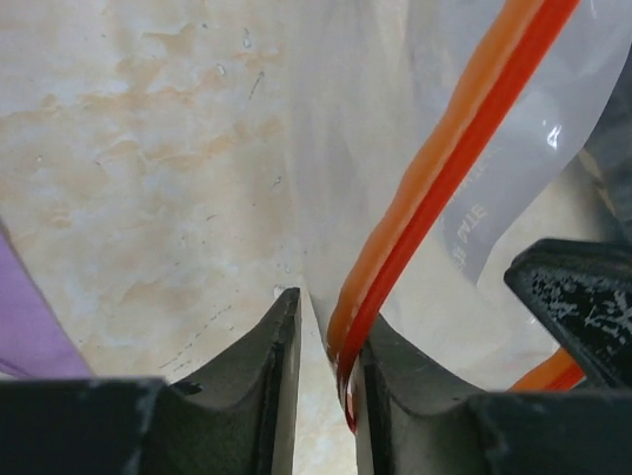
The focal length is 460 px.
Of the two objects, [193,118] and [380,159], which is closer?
[193,118]

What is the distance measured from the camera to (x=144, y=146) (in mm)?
228

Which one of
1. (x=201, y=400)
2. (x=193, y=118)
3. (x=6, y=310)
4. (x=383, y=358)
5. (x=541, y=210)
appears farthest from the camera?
(x=541, y=210)

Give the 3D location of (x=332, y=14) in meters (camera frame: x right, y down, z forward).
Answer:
(0.010, -0.141, 0.292)

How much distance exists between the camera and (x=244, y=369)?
3.34 inches

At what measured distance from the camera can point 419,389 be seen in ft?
0.24

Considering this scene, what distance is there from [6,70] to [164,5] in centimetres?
8.1

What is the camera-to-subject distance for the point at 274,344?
0.322ft

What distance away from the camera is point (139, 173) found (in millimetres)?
227

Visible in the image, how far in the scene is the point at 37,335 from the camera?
0.20 m

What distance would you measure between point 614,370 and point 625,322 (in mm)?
14

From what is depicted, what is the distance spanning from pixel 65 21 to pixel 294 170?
0.14 meters

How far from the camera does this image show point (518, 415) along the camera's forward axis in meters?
0.03

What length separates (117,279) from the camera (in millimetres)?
222

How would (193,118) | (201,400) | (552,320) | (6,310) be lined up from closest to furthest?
(201,400) → (552,320) → (6,310) → (193,118)

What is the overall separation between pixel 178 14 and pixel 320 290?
17.6 centimetres

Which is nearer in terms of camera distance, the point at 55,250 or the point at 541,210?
the point at 55,250

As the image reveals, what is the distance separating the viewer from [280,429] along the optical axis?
3.01 inches

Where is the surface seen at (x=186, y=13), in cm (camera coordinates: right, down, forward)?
(-6.7, -11.6, 23.9)

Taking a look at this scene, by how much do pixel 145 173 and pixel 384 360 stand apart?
0.585ft

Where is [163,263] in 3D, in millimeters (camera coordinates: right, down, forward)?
(-78, 13, 235)

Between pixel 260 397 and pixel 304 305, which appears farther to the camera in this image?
pixel 304 305

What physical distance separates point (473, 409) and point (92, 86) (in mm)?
229
